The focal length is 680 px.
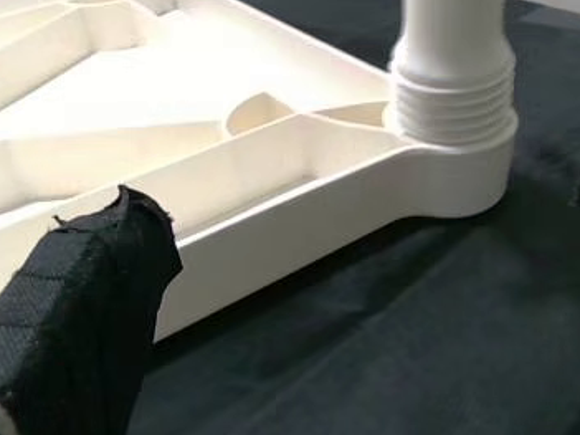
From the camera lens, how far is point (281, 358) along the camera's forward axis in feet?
0.725

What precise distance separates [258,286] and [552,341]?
0.100 meters

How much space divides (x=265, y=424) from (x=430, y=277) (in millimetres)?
82

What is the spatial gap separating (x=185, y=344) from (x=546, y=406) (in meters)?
0.114

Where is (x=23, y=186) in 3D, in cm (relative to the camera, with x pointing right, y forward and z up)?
(-11.5, 30.0, 1.4)

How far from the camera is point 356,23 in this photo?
477 millimetres

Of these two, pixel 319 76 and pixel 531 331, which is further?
pixel 319 76

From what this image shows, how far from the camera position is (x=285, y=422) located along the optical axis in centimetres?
20.1

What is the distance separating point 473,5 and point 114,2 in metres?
0.286

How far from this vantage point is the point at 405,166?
0.839 feet

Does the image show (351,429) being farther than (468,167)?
No

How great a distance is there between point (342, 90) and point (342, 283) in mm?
122

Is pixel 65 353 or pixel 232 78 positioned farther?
pixel 232 78

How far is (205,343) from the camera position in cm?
23.0

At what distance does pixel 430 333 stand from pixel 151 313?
0.476 feet

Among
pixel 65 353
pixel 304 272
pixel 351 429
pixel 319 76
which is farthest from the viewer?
pixel 319 76

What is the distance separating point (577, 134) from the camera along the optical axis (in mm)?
318

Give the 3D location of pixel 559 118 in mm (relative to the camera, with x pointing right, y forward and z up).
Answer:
(138, 334, 51)

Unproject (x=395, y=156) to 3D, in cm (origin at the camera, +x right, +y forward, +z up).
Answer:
(4.0, 25.1, 2.3)

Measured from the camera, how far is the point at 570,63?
15.14 inches

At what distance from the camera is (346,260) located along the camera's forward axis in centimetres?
25.6

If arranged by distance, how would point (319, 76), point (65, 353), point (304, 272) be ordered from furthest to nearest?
point (319, 76)
point (304, 272)
point (65, 353)

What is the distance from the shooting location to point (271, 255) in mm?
240
